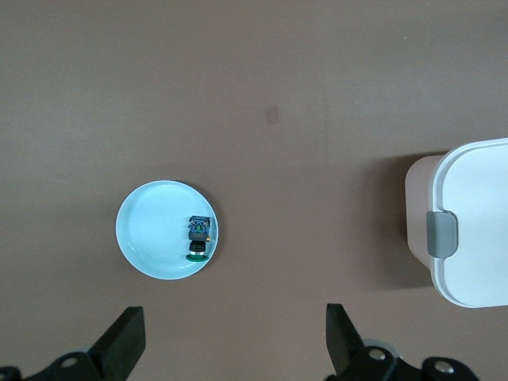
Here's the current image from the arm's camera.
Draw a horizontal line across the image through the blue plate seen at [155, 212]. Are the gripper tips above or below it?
Below
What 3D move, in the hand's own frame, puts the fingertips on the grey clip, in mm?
261 millimeters to the right; 1 millimeter up; 251 millimeters forward
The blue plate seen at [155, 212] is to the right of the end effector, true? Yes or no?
No
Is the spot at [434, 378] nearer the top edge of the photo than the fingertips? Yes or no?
No
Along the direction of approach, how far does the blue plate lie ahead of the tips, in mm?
396 millimeters
